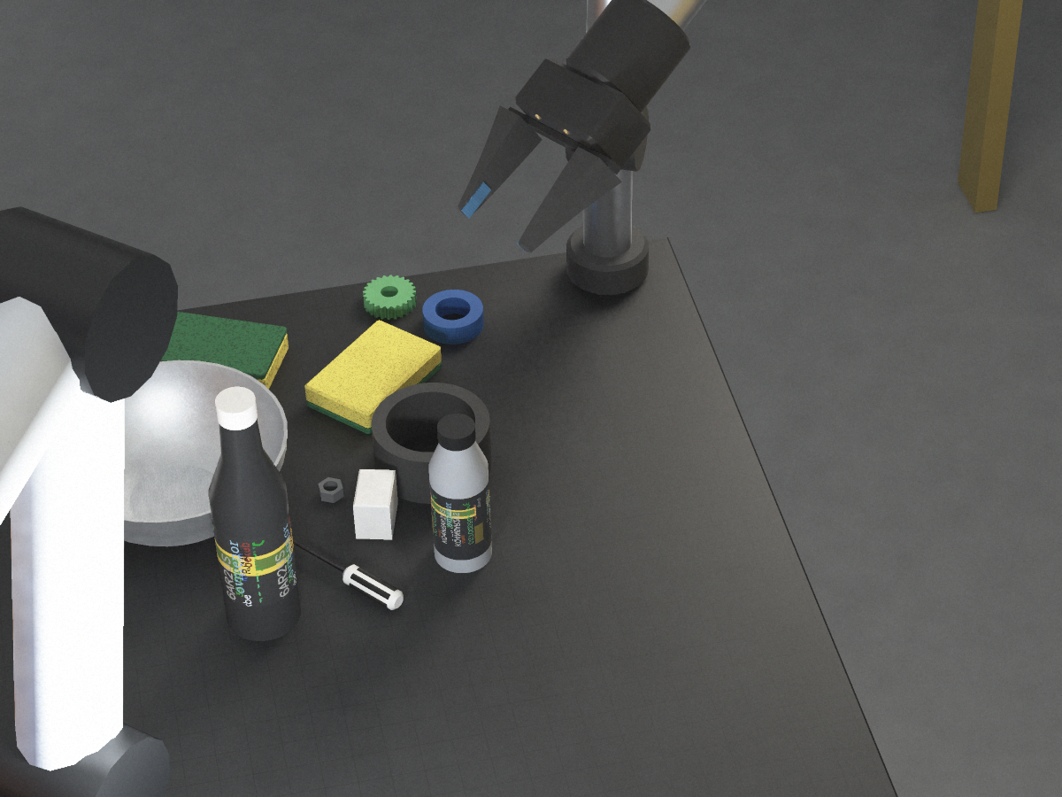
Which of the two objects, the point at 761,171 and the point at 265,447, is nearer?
the point at 265,447

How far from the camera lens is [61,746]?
5.431 ft

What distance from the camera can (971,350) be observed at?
144.87 inches

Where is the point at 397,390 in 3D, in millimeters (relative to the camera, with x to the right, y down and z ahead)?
(-116, -7, 2203)

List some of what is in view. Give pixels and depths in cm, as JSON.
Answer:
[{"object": "bottle", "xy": [459, 497], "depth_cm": 200.7}]

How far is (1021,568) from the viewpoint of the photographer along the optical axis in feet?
10.982

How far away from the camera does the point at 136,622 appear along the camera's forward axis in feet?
6.663

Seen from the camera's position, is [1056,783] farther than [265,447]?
Yes

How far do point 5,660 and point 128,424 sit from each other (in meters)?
0.256

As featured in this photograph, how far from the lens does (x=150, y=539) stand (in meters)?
2.036

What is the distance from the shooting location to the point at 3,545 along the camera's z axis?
2.100 metres

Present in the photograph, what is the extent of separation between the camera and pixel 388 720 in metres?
1.947

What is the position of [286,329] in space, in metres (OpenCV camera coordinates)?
(-0.220, -0.062, 2.263)

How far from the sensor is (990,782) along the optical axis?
3.077 meters

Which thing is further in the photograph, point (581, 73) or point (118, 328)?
point (581, 73)

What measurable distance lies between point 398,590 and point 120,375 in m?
0.561

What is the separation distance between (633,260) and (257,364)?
0.359m

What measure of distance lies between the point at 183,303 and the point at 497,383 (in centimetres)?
164.3
